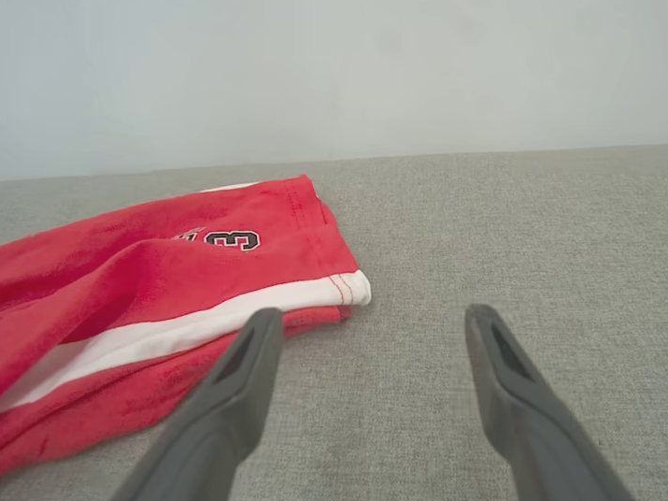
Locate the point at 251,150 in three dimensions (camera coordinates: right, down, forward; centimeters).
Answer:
(-10.0, -12.4, 60.4)

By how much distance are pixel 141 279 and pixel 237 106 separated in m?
0.385

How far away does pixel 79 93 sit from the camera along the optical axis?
607mm

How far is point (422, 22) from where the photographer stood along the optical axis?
1.619ft

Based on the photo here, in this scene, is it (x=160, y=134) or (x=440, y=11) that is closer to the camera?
(x=440, y=11)

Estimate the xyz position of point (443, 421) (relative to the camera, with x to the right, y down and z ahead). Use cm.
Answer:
(4.5, 7.0, 17.8)

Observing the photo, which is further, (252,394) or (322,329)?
(322,329)

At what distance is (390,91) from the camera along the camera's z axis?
1.757ft

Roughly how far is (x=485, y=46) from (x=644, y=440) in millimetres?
446

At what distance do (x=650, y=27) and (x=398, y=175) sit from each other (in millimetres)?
327

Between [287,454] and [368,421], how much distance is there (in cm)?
3.6

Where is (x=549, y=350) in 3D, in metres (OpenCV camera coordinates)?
(0.099, 0.045, 0.196)

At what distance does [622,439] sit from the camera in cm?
15.7

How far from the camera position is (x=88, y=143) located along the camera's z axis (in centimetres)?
64.2

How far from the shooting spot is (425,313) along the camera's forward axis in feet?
0.746

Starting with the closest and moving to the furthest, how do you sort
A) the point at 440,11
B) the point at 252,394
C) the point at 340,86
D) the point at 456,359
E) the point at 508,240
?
the point at 252,394 < the point at 456,359 < the point at 508,240 < the point at 440,11 < the point at 340,86

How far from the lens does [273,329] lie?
0.349 ft

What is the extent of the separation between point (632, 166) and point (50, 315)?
15.34 inches

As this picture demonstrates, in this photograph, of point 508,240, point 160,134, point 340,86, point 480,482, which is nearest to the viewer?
point 480,482

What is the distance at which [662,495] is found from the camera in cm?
13.8

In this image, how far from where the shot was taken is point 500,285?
0.776 feet

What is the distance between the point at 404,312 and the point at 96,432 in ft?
0.481
